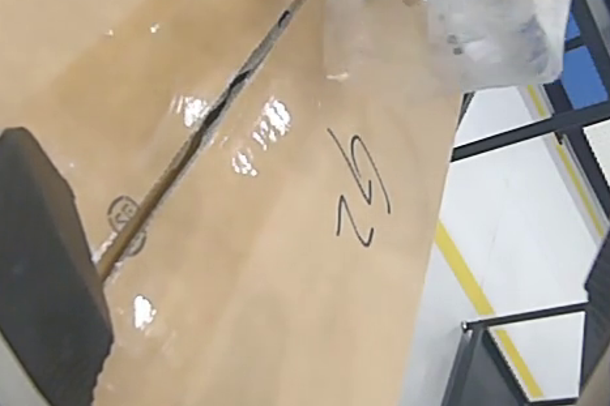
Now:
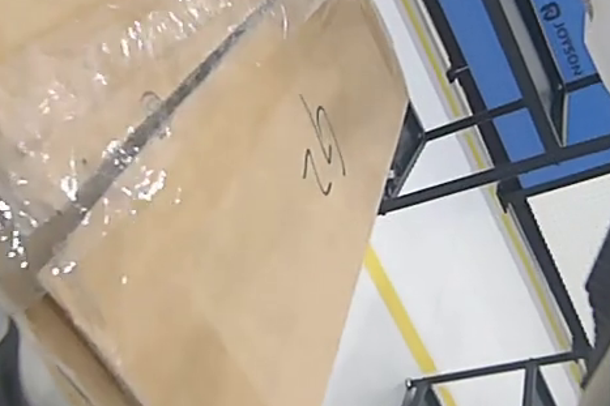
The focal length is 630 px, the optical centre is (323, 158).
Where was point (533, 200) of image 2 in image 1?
[591, 130]
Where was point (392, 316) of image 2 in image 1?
[448, 263]
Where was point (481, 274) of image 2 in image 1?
[535, 210]
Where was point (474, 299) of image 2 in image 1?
[529, 235]
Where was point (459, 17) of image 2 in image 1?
out of view
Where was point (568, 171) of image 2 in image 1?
out of view
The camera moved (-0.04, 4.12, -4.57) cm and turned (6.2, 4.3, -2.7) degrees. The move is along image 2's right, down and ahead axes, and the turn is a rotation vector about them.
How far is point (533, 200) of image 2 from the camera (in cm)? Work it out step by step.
Match in image 1: (591, 130)
Lens distortion: small
With the camera's turn undone = (591, 130) rotated by (-6.2, -4.3, 2.7) degrees = (537, 209)
Parallax in y = 209 − 200 = 9 px, too small to triangulate
Estimated depth ≈ 336.0 cm
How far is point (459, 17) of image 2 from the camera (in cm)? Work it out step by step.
Match in image 1: out of view, so can't triangulate
Estimated depth ≈ 313.2 cm
